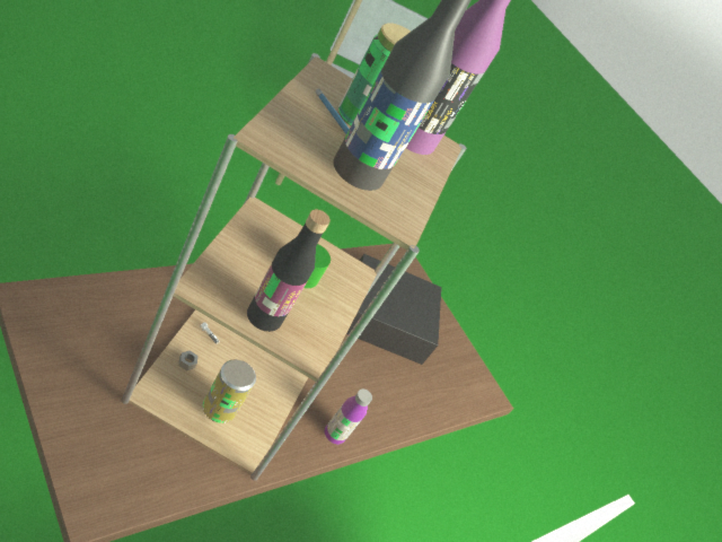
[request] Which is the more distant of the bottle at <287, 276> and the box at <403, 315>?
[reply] the box
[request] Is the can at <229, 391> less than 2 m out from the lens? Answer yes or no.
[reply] yes
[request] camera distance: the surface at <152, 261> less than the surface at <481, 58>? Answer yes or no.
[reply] no
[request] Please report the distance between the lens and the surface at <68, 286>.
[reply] 1.48 m
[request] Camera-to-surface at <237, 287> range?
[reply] 1.23 m
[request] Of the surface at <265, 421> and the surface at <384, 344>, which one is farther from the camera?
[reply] the surface at <384, 344>
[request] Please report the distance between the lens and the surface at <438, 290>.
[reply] 1.84 m
